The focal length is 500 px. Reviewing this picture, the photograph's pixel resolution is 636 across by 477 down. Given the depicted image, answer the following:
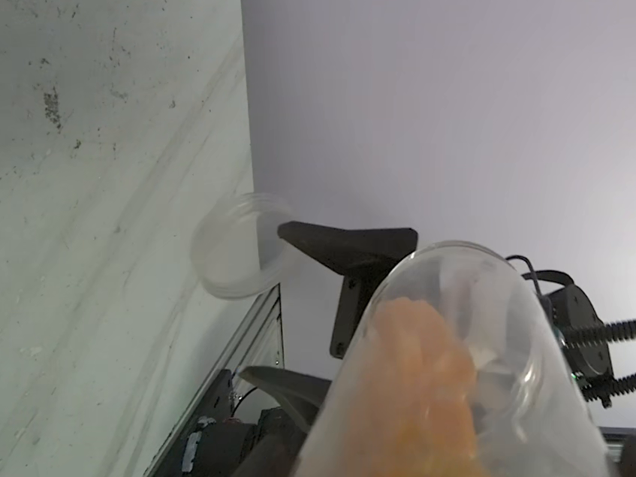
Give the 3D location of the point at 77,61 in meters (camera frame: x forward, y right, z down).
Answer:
(0.412, -0.164, -0.122)

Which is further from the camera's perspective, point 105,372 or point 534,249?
point 534,249

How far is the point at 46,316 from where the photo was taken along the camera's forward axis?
414mm

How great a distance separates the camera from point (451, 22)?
0.678 meters

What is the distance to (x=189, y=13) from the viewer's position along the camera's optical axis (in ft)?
1.823

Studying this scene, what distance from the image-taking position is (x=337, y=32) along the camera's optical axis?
726mm

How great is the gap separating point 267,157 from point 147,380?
1.233 feet

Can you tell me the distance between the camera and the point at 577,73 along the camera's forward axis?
0.657 metres

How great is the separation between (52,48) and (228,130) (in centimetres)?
29.8

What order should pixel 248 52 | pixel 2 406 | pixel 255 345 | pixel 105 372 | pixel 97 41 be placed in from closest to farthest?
pixel 2 406 → pixel 97 41 → pixel 105 372 → pixel 248 52 → pixel 255 345

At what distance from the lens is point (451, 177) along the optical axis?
0.766m

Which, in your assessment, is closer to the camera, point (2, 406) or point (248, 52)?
point (2, 406)

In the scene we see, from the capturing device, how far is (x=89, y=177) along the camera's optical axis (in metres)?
0.440

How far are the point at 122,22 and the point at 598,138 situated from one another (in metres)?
0.619

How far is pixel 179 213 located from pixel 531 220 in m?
0.506

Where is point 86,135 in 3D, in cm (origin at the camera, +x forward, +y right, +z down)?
(43.2, -16.4, -7.5)

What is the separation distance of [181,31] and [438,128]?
369 millimetres

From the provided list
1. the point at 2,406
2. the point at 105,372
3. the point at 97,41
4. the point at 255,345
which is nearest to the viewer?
the point at 2,406

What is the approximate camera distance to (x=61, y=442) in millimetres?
442

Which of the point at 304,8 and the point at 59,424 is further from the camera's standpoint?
the point at 304,8

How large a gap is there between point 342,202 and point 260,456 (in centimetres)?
73.7

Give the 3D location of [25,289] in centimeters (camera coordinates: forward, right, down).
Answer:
(39.3, -17.8, 2.7)

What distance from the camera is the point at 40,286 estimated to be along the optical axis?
40.5 centimetres
